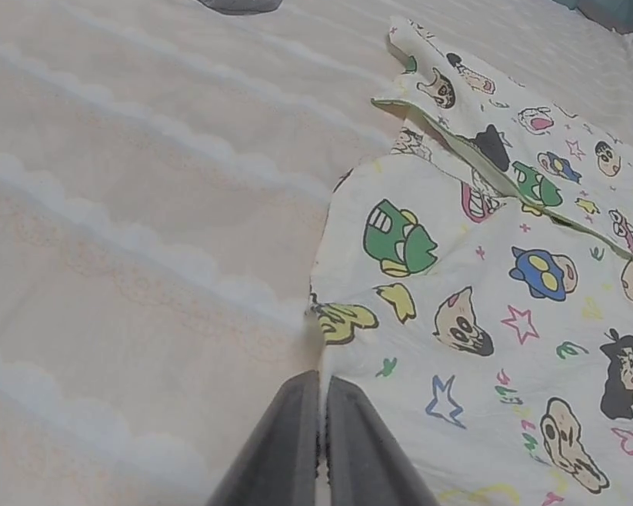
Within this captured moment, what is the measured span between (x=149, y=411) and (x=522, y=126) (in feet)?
1.250

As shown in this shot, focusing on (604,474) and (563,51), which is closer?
(604,474)

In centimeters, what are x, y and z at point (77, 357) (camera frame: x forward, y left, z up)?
(14.2, 9.2, -4.3)

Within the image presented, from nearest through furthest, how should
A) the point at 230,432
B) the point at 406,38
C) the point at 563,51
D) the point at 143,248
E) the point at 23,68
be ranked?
the point at 230,432
the point at 143,248
the point at 23,68
the point at 406,38
the point at 563,51

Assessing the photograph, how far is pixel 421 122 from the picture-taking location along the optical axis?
29.9 cm

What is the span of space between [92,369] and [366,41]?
365 mm

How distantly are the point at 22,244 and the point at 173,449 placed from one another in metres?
0.109

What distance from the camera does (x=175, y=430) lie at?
5.57 inches

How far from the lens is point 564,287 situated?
23.7 centimetres

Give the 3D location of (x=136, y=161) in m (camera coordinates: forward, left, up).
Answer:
(0.201, 0.098, 0.047)

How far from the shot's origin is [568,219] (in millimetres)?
271

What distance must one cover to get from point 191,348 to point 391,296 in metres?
0.090

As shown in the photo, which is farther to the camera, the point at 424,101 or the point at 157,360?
the point at 424,101

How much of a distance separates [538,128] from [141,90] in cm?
36.5

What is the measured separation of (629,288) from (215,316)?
0.300 metres

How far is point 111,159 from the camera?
195 millimetres

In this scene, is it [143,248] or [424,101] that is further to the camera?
[424,101]

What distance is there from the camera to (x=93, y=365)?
0.469 ft

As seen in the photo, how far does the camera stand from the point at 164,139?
0.706 feet

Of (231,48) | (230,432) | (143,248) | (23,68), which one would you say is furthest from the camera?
(231,48)

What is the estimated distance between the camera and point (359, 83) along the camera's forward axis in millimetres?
311

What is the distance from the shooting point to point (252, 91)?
26.5 centimetres

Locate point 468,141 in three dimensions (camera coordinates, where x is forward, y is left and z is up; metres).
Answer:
(0.282, -0.116, 0.082)
